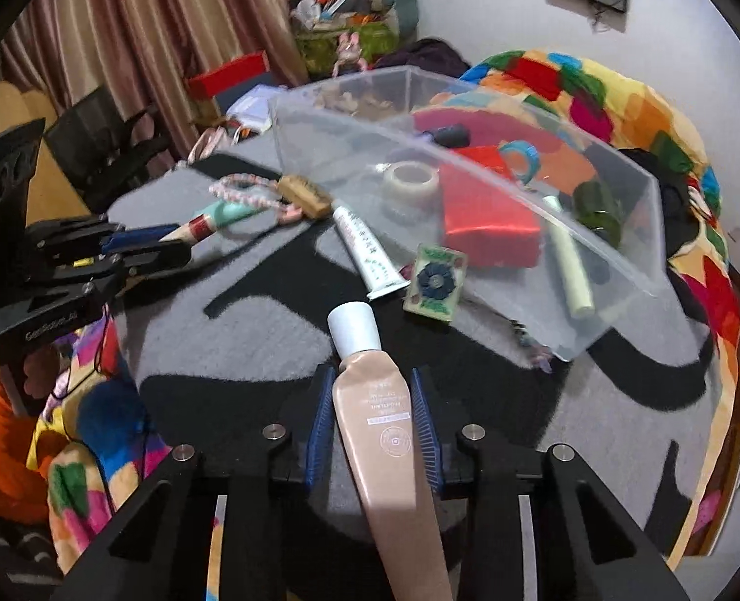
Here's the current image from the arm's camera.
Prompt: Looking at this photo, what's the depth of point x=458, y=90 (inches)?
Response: ~8.7 inches

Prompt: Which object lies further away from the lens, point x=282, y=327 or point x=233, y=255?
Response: point x=233, y=255

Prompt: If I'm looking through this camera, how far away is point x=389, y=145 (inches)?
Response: ~5.4 inches

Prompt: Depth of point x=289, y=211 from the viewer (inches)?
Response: ~7.7 inches

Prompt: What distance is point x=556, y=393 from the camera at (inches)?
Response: ~5.1 inches

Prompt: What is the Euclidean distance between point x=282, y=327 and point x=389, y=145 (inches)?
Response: ~4.2 inches

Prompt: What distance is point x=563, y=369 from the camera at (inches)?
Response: ~5.4 inches

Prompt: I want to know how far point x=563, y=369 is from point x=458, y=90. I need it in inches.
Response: ~9.8 inches

